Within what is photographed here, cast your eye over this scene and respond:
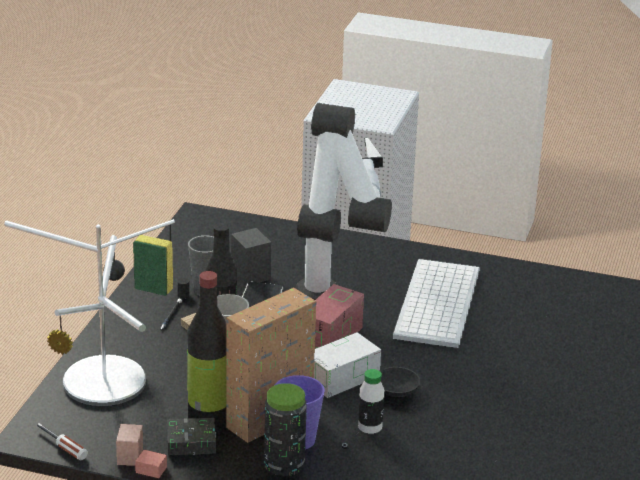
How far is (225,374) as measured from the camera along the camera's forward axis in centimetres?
300.0

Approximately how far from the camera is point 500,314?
3409mm

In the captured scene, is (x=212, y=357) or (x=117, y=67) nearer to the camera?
(x=212, y=357)

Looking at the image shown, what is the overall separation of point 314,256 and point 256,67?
314.7 centimetres

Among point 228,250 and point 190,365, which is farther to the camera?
point 228,250

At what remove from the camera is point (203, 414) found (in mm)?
3025

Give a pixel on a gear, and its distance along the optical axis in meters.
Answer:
[59, 341], 3.007 meters

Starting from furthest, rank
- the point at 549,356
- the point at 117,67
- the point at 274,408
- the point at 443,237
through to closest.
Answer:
the point at 117,67 → the point at 443,237 → the point at 549,356 → the point at 274,408

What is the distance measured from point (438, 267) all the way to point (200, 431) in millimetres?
768

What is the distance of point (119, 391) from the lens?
3.113 metres

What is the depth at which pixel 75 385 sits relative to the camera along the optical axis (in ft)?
10.255

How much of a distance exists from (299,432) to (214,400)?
0.201m

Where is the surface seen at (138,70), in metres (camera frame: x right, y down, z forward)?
(-0.683, -0.638, 6.364)

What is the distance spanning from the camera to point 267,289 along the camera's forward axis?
345.2 cm

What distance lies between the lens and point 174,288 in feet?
11.355

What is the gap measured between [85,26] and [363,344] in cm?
382.3

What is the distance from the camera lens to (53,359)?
15.291 feet

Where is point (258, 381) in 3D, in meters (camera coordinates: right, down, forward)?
(-0.108, 0.248, 2.962)
